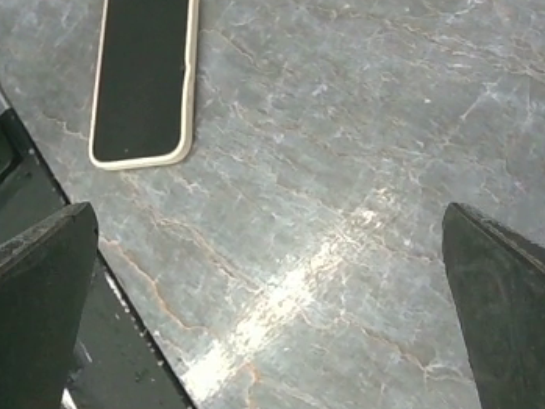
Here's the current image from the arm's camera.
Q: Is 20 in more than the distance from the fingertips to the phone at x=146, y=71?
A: Yes.
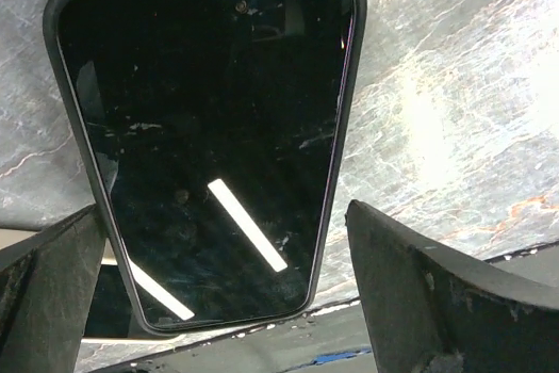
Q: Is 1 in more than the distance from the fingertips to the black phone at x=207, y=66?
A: No.
